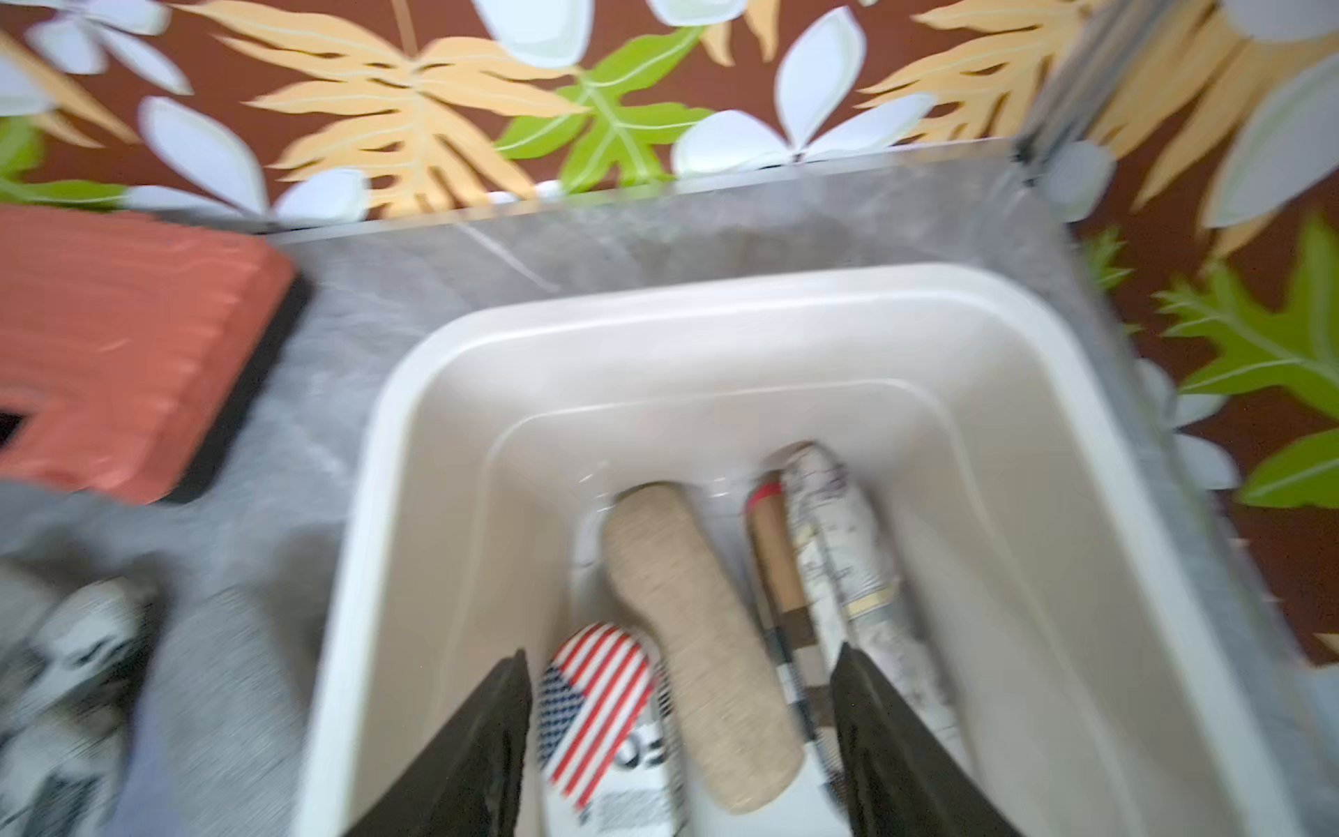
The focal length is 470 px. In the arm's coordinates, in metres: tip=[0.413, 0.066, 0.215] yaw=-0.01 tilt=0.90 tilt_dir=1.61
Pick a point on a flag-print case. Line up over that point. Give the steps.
Flag-print case: at (602, 695)
Spot straight below the gripper: (686, 666)
Gap right in the image ≈ -0.041 m
Gap up in the image ≈ -0.012 m
Image right, in the arm's axes = (cos(yaw), sin(yaw)) = (cos(-0.01), sin(-0.01)) = (1.000, -0.010)
Image up, in the arm's axes = (-sin(yaw), cos(yaw)) = (0.010, 1.000)
Move = gap right · image right + gap up · image up = -0.041 · (1.000, -0.010) + (-0.012) · (0.010, 1.000) = (-0.041, -0.012) m
Target = tip + move = (0.413, 0.066) + (-0.041, -0.012) = (0.372, 0.054) m
Distance to move = √((-0.041)² + (-0.012)²) = 0.043 m
Lined up to begin with (within 0.02 m)? 0.043 ≥ 0.02, so no
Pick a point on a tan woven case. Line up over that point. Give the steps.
Tan woven case: at (697, 637)
Spot straight below the gripper: (686, 666)
Gap right in the image ≈ 0.005 m
Gap up in the image ≈ 0.012 m
Image right, in the arm's axes = (cos(yaw), sin(yaw)) = (cos(-0.01), sin(-0.01)) = (1.000, -0.010)
Image up, in the arm's axes = (-sin(yaw), cos(yaw)) = (0.010, 1.000)
Move = gap right · image right + gap up · image up = 0.005 · (1.000, -0.010) + 0.012 · (0.010, 1.000) = (0.005, 0.012) m
Target = tip + move = (0.413, 0.066) + (0.005, 0.012) = (0.418, 0.078) m
Distance to move = √(0.005² + 0.012²) = 0.013 m
Lined up to begin with (within 0.02 m)? 0.013 < 0.02, so yes
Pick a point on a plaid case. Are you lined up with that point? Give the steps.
Plaid case: at (779, 580)
Spot straight below the gripper: (686, 666)
Gap right in the image ≈ 0.049 m
Gap up in the image ≈ 0.037 m
Image right, in the arm's axes = (cos(yaw), sin(yaw)) = (cos(-0.01), sin(-0.01)) = (1.000, -0.010)
Image up, in the arm's axes = (-sin(yaw), cos(yaw)) = (0.010, 1.000)
Move = gap right · image right + gap up · image up = 0.049 · (1.000, -0.010) + 0.037 · (0.010, 1.000) = (0.049, 0.037) m
Target = tip + move = (0.413, 0.066) + (0.049, 0.037) = (0.462, 0.103) m
Distance to move = √(0.049² + 0.037²) = 0.061 m
Lined up (within 0.02 m)? 0.061 ≥ 0.02, so no
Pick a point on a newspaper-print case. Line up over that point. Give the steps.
Newspaper-print case: at (840, 535)
Spot straight below the gripper: (686, 666)
Gap right in the image ≈ 0.071 m
Gap up in the image ≈ 0.052 m
Image right, in the arm's axes = (cos(yaw), sin(yaw)) = (cos(-0.01), sin(-0.01)) = (1.000, -0.010)
Image up, in the arm's axes = (-sin(yaw), cos(yaw)) = (0.010, 1.000)
Move = gap right · image right + gap up · image up = 0.071 · (1.000, -0.010) + 0.052 · (0.010, 1.000) = (0.072, 0.051) m
Target = tip + move = (0.413, 0.066) + (0.072, 0.051) = (0.485, 0.117) m
Distance to move = √(0.072² + 0.051²) = 0.088 m
Lined up to begin with (within 0.02 m)? 0.088 ≥ 0.02, so no
